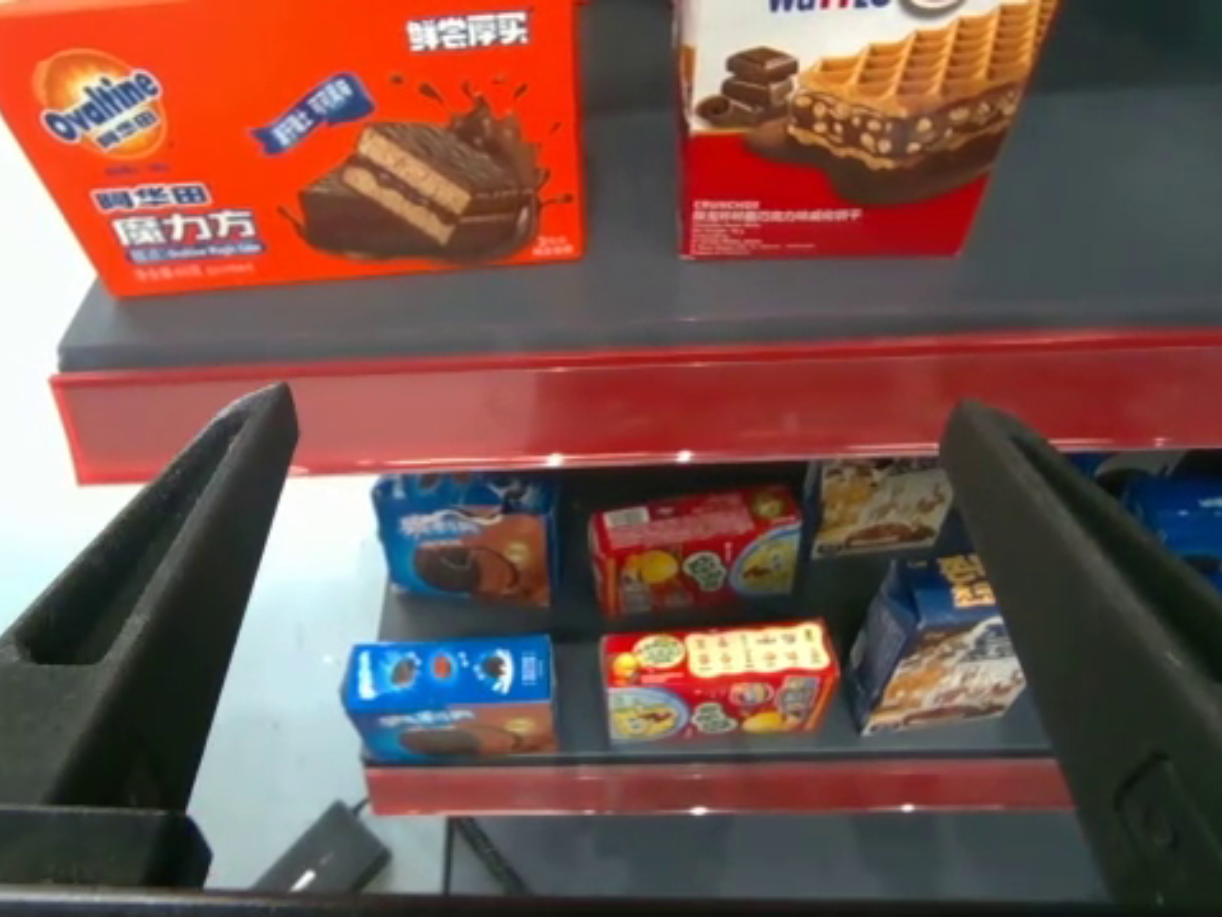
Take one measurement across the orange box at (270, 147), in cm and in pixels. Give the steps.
True span ~ 16.4 cm
Opposite edges: (24, 147), (576, 147)
Span in the image = 576 - 24 = 552 px
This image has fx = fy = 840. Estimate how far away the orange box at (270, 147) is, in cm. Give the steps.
Depth = focal length * true span / span in the image = 840 * 16.4 / 552 = 25.0 cm
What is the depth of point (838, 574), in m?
0.63
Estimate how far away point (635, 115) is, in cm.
34.2
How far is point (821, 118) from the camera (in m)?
0.24
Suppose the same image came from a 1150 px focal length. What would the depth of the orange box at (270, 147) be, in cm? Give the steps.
Depth = focal length * true span / span in the image = 1150 * 16.4 / 552 = 34.2 cm
